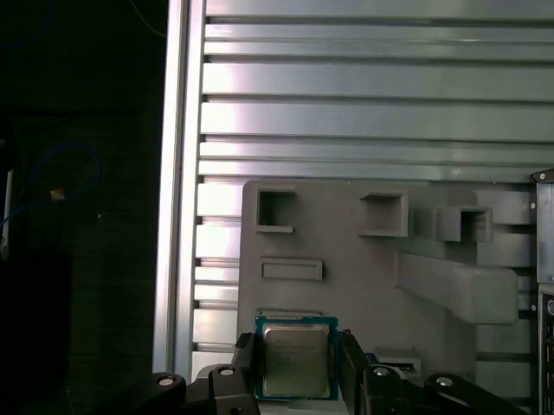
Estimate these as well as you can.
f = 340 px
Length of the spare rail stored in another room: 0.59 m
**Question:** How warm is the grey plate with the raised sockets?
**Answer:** The photo can't show the plate's temperature, so I can't tell.

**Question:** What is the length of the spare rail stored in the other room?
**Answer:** The spare rail is 0.59 m long.

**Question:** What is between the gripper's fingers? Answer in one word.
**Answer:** CPU

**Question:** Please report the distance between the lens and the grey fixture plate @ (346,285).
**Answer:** The distance from the camera to the grey fixture plate @ (346,285) is 31.3 centimeters.

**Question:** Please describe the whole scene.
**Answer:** A black gripper at the bottom of the view has a square computer chip between its fingers, above a grey fixture with several raised, box-like holders. The fixture sits on a ribbed silver metal surface. To the left is a dark area with a blue cable.

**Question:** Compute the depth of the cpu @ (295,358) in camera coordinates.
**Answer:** Seen from the camera, the cpu @ (295,358) lies at a depth of 15.0 centimeters.

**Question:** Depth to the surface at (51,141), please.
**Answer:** Looking through the camera, the surface at (51,141) is about 121.4 centimeters away.

